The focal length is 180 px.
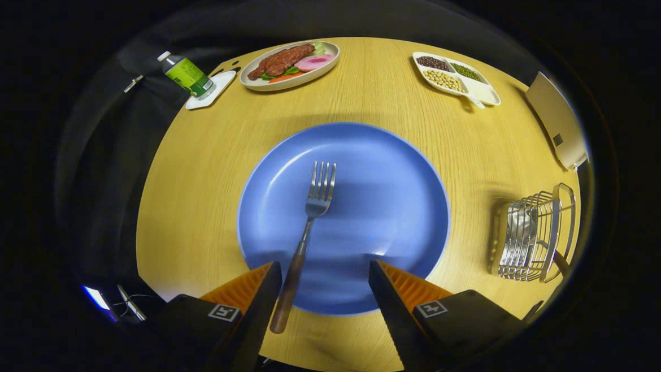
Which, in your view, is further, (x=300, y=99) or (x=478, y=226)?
(x=300, y=99)

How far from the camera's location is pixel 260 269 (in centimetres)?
12.0

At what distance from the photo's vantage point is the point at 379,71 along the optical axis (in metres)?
0.25

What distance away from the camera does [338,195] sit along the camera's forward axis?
179mm

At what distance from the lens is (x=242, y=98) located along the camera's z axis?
0.909 feet

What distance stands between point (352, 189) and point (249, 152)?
14.7cm

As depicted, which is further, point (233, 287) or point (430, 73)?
point (430, 73)

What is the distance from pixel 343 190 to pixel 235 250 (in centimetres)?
14.8

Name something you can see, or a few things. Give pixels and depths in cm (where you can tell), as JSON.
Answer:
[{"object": "bare worktop", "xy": [202, 176], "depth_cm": 23.0}, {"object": "green-labelled bottle", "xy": [187, 74]}, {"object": "wire cutlery holder", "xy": [533, 236]}, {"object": "small white tray", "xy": [213, 91], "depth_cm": 31.0}, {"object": "blue plate", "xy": [400, 176], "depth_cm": 17.3}]

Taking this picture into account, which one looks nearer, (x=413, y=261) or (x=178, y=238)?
(x=413, y=261)

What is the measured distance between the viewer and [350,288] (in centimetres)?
14.5

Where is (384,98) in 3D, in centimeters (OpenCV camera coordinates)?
(7.5, -14.0, 22.3)

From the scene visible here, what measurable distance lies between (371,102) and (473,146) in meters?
0.15

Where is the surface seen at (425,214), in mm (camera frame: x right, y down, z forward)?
(90, 30, 156)

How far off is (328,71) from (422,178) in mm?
256

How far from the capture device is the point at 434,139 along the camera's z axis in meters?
0.19

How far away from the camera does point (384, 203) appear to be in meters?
0.17

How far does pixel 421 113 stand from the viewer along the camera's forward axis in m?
0.21
